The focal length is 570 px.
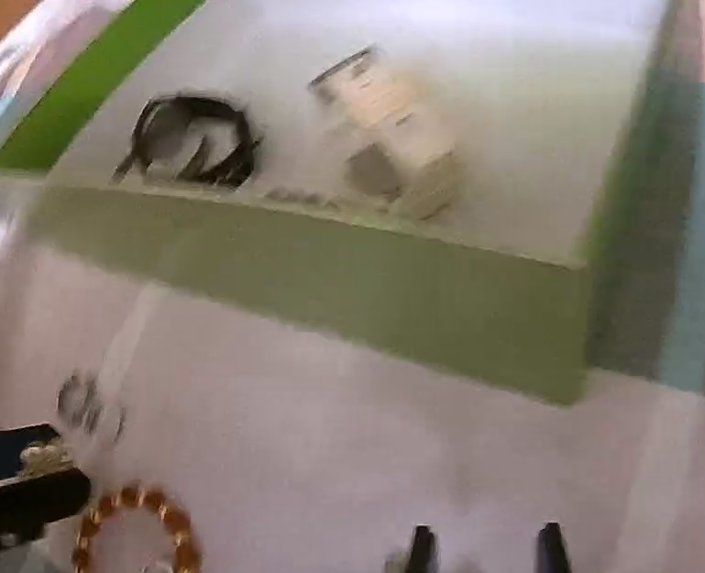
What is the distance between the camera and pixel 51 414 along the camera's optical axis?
0.719 ft

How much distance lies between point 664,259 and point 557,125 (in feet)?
0.25

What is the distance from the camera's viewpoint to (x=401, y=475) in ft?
0.51

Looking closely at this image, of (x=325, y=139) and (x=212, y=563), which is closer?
(x=212, y=563)

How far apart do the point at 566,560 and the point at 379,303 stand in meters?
0.08

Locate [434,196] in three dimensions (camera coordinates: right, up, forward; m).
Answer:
(0.026, 0.030, 0.188)

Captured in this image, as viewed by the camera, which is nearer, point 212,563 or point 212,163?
point 212,563

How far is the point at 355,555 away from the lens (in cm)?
14.7

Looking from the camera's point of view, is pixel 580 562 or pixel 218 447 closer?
pixel 580 562

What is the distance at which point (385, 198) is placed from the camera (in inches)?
7.63

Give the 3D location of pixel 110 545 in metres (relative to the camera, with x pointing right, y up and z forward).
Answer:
(-0.092, -0.085, 0.176)

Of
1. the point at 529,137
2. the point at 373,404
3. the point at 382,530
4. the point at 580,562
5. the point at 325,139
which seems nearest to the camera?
the point at 580,562

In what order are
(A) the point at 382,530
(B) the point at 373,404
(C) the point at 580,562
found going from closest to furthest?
1. (C) the point at 580,562
2. (A) the point at 382,530
3. (B) the point at 373,404

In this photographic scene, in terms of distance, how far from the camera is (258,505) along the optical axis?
165 mm

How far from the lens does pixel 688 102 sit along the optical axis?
0.20 metres

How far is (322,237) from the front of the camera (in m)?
0.13

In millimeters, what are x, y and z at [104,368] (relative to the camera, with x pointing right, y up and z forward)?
(-105, -28, 220)

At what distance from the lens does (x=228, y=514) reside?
0.17 meters

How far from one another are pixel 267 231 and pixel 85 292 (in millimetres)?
155

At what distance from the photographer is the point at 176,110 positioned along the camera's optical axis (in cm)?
26.9

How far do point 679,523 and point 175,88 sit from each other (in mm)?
331

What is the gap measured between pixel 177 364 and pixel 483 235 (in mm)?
121

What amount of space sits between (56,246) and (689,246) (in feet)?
0.92
